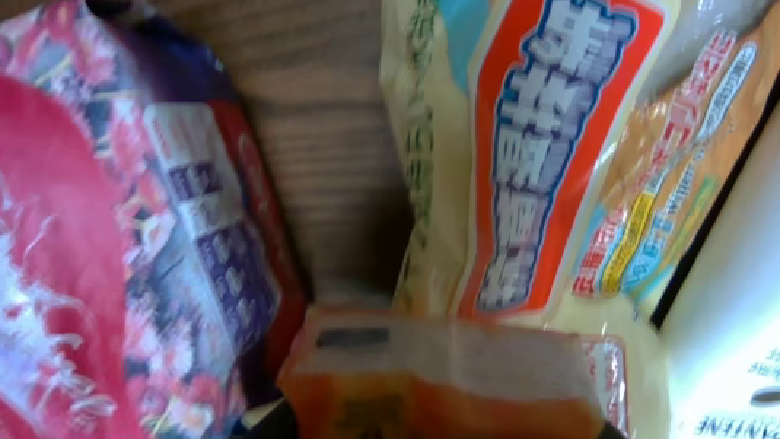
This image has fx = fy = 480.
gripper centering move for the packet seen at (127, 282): Left: 7.8 centimetres; up: 0.9 centimetres
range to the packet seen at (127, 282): 12.4 centimetres
